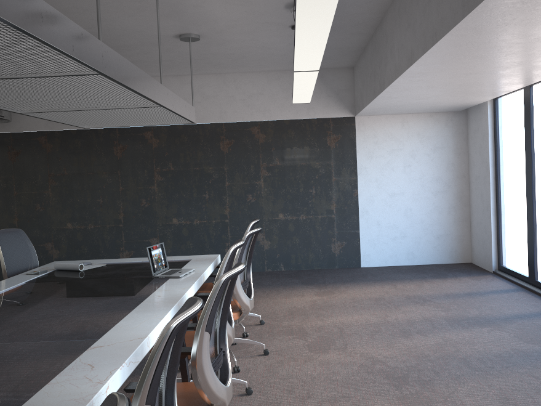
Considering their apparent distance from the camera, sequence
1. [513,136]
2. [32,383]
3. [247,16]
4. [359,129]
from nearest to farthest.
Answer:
[32,383] < [247,16] < [513,136] < [359,129]

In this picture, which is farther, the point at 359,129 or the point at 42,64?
the point at 359,129

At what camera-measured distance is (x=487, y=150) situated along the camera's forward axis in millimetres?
8135

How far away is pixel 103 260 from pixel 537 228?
528 centimetres

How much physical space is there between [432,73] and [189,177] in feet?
16.5

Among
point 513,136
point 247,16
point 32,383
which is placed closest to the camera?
point 32,383

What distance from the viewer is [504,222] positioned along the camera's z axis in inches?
309

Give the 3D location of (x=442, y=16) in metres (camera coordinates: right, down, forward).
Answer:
(1.22, -1.32, 3.84)

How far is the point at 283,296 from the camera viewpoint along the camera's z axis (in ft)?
24.0

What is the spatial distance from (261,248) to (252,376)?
4868mm

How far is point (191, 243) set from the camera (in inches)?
366

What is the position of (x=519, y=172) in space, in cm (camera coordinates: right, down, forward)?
(335, -41, 725)

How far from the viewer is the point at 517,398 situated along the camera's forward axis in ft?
12.3

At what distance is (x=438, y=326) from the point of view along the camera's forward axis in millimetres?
5539

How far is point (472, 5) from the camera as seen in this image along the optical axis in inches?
126

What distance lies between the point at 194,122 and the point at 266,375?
334 cm

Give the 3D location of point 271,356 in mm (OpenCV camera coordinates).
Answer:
(6, 1373, 4906)

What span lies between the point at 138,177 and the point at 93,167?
79 cm

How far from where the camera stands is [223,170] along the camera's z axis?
9215 mm

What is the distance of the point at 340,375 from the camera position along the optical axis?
14.3 ft

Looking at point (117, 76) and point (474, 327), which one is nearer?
point (117, 76)

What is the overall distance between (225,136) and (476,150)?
409 centimetres

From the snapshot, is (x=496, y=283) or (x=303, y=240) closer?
(x=496, y=283)
